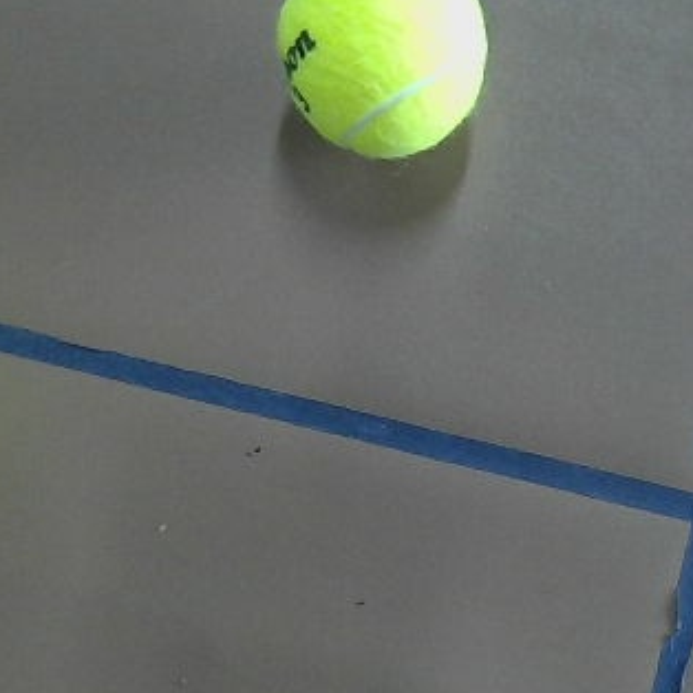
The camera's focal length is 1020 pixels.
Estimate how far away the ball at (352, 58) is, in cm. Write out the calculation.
Actual size ≈ 6.4 cm
Opposite edges: (281, 58), (484, 58)
Apparent size = 484 - 281 = 203 px
Distance from the camera = focal length × actual size / apparent size = 1020 × 6.4 / 203 = 32.2 cm
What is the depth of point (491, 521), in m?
0.36
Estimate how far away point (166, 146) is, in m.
0.37
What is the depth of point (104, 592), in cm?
36.0
